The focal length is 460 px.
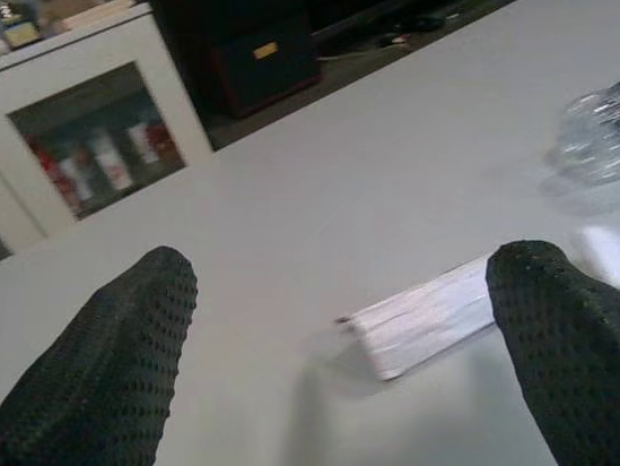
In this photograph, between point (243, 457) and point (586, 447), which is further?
point (243, 457)

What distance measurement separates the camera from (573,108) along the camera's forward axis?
0.268 metres

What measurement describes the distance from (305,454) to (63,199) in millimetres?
820

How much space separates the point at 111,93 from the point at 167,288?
86.9 centimetres

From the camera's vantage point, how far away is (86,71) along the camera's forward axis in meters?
0.796

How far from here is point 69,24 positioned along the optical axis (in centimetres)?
80.2

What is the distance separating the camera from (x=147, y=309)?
0.247 ft

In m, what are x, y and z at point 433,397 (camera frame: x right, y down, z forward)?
(0.048, 0.065, 0.180)

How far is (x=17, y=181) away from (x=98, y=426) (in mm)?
886

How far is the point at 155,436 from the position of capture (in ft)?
0.249

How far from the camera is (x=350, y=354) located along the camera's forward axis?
21.1 centimetres

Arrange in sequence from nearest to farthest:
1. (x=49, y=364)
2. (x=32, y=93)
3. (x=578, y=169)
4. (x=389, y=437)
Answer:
(x=49, y=364), (x=389, y=437), (x=578, y=169), (x=32, y=93)

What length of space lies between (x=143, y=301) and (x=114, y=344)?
0.037 ft

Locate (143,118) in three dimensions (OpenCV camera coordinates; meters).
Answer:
(-0.327, -0.226, 0.901)

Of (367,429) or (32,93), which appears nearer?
(367,429)

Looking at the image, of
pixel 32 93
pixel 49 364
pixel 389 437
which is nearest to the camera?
pixel 49 364

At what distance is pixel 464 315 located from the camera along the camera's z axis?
0.195 meters

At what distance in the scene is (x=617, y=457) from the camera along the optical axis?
0.062 metres

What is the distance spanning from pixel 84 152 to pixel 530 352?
3.083 feet

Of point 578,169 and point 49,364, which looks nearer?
point 49,364

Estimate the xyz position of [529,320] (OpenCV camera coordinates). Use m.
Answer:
(0.041, 0.016, 0.085)

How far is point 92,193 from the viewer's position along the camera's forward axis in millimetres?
906
